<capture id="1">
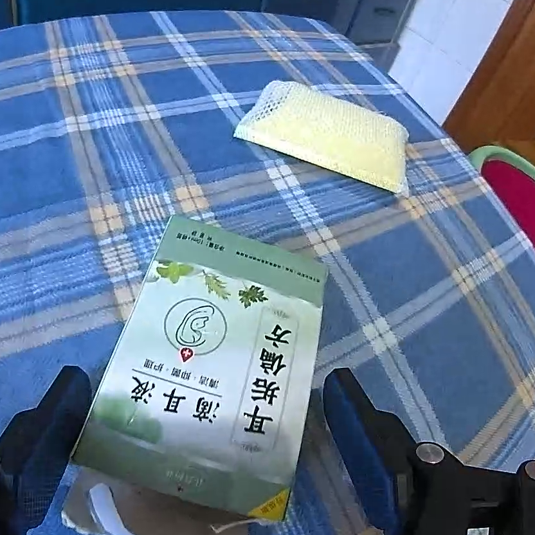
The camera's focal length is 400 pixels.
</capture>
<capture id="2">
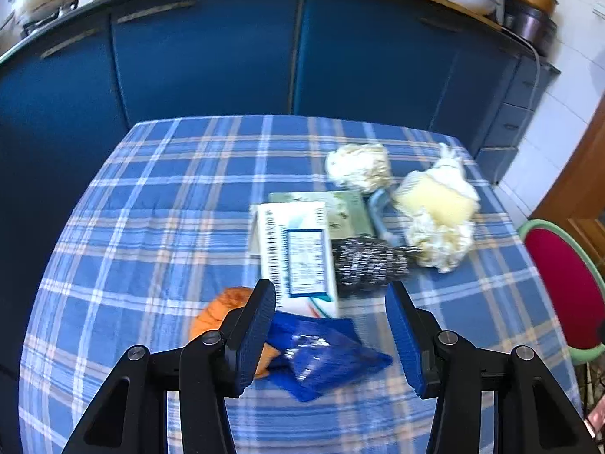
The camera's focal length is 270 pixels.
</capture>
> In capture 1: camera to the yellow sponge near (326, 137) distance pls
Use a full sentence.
The distance from the camera to the yellow sponge near (326, 137) comes out to 18.2 cm.
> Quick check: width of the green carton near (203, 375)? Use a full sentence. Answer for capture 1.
The green carton near (203, 375) measures 5.6 cm across.
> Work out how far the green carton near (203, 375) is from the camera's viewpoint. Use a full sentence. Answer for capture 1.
The distance from the camera to the green carton near (203, 375) is 10.4 cm.
